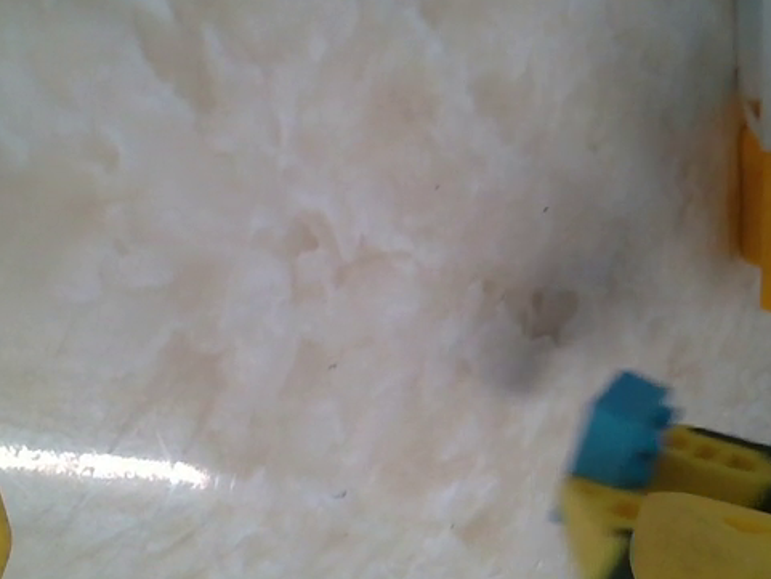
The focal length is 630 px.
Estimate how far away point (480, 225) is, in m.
0.242
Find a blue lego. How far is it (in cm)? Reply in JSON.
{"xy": [632, 416], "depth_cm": 22.1}
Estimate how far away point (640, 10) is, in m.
0.253
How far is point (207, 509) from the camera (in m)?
0.212
